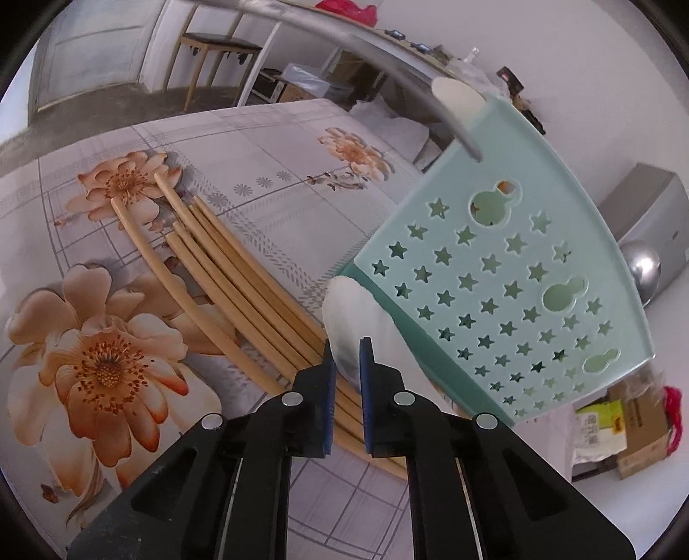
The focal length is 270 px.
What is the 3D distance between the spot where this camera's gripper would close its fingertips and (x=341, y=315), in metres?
0.02

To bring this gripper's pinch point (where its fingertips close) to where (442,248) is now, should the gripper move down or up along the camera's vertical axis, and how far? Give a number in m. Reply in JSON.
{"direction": "up", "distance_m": 0.053}

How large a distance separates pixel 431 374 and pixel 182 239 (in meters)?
0.17

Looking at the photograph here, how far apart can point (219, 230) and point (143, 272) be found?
0.170ft

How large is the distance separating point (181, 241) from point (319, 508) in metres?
0.15

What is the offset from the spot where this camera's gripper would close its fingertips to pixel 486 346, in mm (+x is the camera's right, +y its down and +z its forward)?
(77, 1, 8)

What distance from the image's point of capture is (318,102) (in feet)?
1.19

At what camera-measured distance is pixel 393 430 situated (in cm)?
6.9

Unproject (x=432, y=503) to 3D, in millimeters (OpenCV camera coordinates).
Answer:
(17, 47, 40)

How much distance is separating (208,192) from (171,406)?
0.14 meters

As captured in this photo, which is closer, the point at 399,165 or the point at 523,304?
the point at 523,304

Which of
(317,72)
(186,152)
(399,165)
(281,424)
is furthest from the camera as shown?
(317,72)

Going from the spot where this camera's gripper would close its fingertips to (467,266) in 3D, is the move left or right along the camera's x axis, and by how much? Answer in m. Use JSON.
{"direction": "right", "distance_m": 0.056}

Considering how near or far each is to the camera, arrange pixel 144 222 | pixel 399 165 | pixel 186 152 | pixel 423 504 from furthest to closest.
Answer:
pixel 399 165, pixel 186 152, pixel 144 222, pixel 423 504

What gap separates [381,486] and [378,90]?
2275 mm

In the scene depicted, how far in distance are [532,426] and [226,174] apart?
14.69 inches

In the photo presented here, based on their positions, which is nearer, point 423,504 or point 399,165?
point 423,504

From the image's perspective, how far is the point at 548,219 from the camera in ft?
0.29

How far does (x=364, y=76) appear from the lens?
1441 mm

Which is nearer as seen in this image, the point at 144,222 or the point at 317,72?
the point at 144,222

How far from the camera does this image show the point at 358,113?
1111 millimetres

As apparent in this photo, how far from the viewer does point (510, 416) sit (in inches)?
5.94

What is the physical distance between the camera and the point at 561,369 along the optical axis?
11.6 centimetres

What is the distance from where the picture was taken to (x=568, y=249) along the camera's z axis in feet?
0.29

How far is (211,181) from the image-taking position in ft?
0.53

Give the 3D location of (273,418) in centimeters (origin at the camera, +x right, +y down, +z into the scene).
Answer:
(-2.3, 3.9, 6.7)

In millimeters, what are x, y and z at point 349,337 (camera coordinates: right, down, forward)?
(-1, 26, 124)
